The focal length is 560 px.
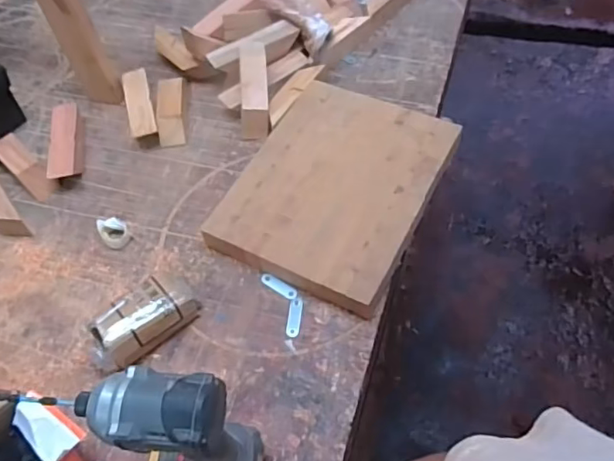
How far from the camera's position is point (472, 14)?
104.98 inches

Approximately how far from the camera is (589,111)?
216.0 cm

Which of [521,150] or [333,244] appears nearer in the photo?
[333,244]

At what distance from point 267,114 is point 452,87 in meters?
1.544

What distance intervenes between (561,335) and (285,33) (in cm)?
117.1

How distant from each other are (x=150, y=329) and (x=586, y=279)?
1464 millimetres

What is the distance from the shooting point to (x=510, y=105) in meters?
2.184

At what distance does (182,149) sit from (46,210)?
229 millimetres

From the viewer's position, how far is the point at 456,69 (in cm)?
229.7

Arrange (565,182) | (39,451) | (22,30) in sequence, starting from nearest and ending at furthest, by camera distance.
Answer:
(39,451), (22,30), (565,182)

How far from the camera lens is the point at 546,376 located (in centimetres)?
153.1

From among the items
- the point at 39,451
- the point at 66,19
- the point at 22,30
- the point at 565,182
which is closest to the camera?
the point at 39,451

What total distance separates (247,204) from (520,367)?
3.603 feet

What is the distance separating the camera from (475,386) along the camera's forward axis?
5.010ft

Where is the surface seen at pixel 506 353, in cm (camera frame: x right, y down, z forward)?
(55.9, 34.6, 156.7)

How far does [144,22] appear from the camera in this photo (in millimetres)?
1139

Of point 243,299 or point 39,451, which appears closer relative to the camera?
point 39,451

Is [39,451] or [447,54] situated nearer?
[39,451]

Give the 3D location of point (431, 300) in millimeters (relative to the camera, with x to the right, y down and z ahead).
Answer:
(367, 206, 1638)

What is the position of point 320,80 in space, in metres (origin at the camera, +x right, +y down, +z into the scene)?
(0.023, -0.254, 0.943)

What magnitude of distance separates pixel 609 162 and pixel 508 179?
1.250ft

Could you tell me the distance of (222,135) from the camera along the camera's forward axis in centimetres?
93.6

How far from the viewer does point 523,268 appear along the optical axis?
1.731 meters
